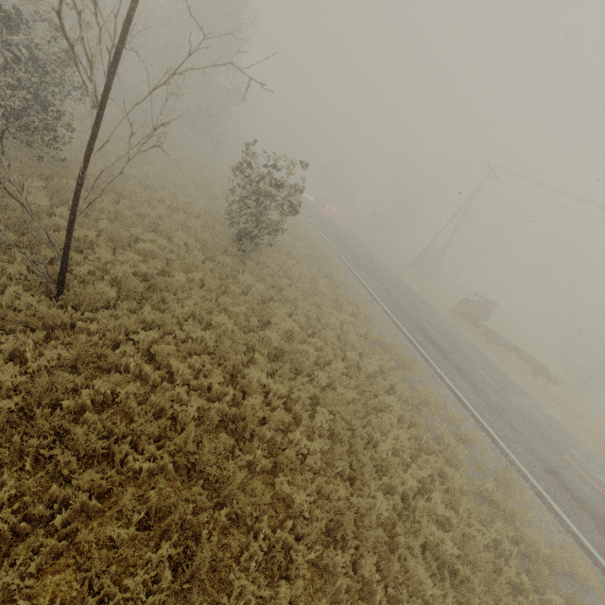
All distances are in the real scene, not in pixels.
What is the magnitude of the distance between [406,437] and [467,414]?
4.83 metres

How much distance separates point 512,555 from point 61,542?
8.54 m

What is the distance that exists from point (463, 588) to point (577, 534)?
542 cm

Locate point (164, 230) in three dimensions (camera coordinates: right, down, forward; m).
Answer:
(-5.66, -2.98, 12.45)

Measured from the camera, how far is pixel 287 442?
6.85 metres

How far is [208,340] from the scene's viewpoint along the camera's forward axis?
25.3 ft

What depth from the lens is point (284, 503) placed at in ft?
18.6

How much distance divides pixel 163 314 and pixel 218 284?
102 inches

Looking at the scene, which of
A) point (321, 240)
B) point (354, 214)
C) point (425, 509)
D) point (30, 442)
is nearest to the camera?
point (30, 442)

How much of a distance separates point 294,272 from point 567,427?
1574cm

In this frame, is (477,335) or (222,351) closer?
(222,351)

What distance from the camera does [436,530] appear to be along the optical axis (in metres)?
5.96

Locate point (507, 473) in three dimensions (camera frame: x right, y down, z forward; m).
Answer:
(6.33, 5.28, 9.36)

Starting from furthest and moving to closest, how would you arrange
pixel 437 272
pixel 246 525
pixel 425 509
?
pixel 437 272 → pixel 425 509 → pixel 246 525

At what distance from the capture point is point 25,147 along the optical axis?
42.1 feet

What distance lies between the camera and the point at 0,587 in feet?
10.5

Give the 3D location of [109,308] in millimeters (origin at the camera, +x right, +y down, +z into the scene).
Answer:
(-4963, 158, 7766)

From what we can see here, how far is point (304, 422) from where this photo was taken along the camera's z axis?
7.25 metres

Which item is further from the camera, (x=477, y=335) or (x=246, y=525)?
(x=477, y=335)

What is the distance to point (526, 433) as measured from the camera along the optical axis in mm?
11828

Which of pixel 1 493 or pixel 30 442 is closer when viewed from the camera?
pixel 1 493

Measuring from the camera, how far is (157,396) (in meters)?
5.85
